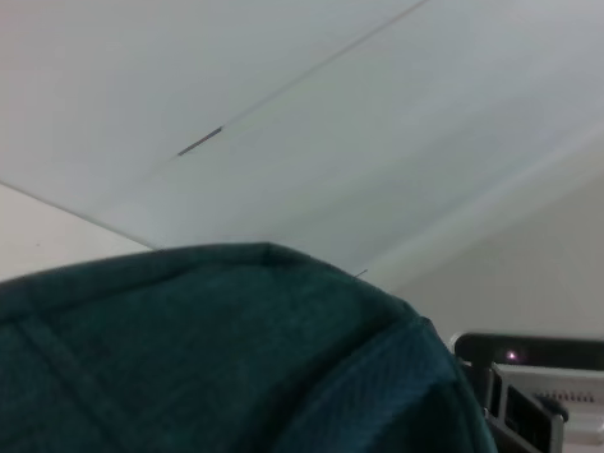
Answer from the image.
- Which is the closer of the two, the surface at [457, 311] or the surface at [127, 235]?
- The surface at [127, 235]
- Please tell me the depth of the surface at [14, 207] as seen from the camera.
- 56.3 cm
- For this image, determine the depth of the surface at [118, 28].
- 46.6 cm
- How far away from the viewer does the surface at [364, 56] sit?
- 63.4 cm
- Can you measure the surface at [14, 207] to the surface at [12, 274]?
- 7.5 cm
